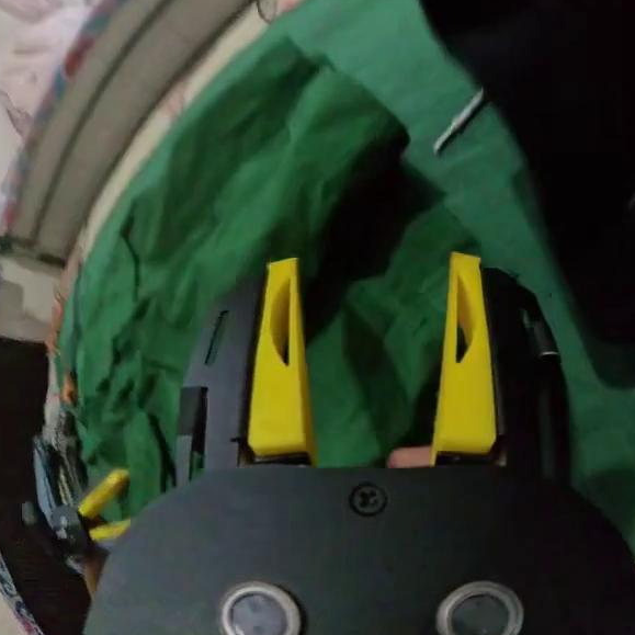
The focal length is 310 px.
**Question:** Give an estimate of the distance between the surface at (418, 240) and the surface at (104, 268).
A: 0.223 meters
B: 1.693 meters
C: 0.438 meters
D: 0.861 meters
**Answer:** D: 0.861 meters

**Question:** What is the depth value of the surface at (377, 90)?
A: 0.354 meters
B: 0.196 meters
C: 0.109 meters
D: 0.637 meters
**Answer:** A: 0.354 meters

**Question:** Is the surface at (418, 240) nearer than 0.6 meters to the camera or not?
A: No
B: Yes
**Answer:** B: Yes

**Question:** Tell me the distance between the surface at (521, 61) and the surface at (624, 112).
A: 0.121 meters
B: 0.066 meters
**Answer:** B: 0.066 meters

**Question:** Can you tell how far the surface at (126, 128) is from the camera?
A: 2.989 meters
B: 0.701 meters
C: 1.447 meters
**Answer:** C: 1.447 meters

